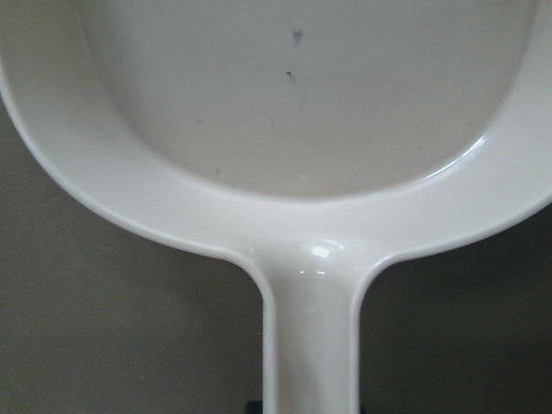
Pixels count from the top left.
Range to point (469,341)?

Roughly 7.7 inches.

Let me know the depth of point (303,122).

About 7.3 inches from the camera.

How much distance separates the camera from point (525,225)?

The camera is 7.4 inches from point (525,225).

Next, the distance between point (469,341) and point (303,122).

It's about 5.3 inches.

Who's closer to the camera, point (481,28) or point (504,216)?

Point (504,216) sits closer.

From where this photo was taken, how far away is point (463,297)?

7.6 inches, roughly.

